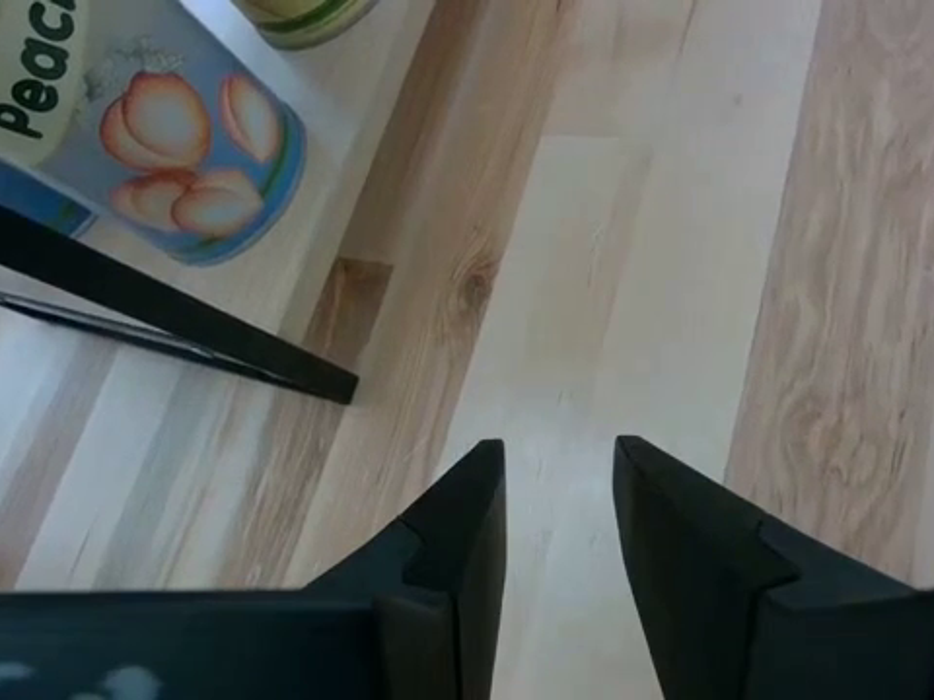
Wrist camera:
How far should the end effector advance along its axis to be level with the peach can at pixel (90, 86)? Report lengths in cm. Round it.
About 7 centimeters along the axis.

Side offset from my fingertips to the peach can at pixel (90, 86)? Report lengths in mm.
My estimate is 109 millimeters to the left.

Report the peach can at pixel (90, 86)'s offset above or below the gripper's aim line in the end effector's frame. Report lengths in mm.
You'd move 65 millimeters up.

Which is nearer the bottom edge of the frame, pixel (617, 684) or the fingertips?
Pixel (617, 684) is nearer the bottom of the frame than the fingertips.

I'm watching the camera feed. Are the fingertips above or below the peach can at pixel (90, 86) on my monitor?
In the image, the fingertips are below the peach can at pixel (90, 86).

